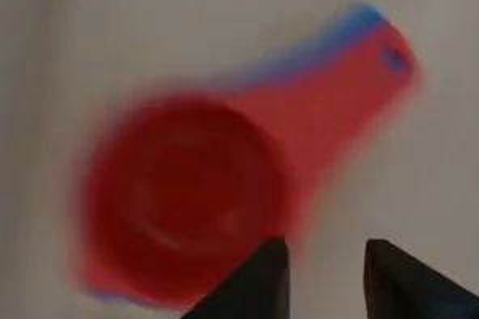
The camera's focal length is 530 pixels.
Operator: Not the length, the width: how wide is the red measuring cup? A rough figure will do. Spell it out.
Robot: eight centimetres
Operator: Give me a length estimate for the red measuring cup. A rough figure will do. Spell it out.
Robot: eighteen centimetres
